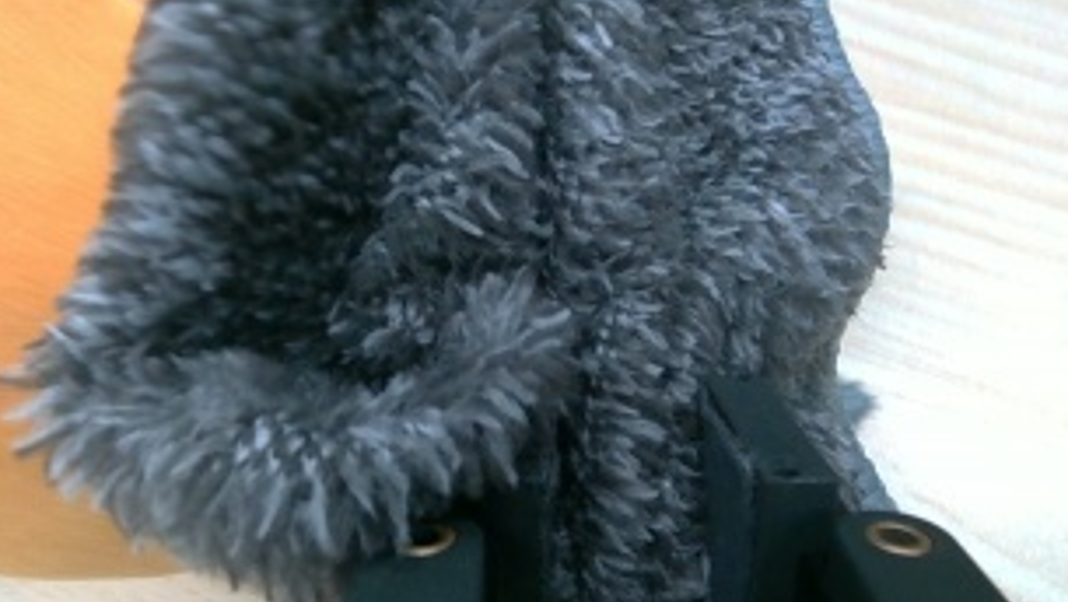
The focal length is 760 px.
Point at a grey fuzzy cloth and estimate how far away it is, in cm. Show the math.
Pixel: (509, 211)
Edges: (22, 367), (835, 367)
Size in the image = 835 - 22 = 813 px
Real size ≈ 10.7 cm
Distance from the camera = focal length * real size / size in the image = 760 * 10.7 / 813 = 10.0 cm
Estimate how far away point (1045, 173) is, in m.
0.19
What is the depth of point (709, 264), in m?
0.10
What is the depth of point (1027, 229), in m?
0.18
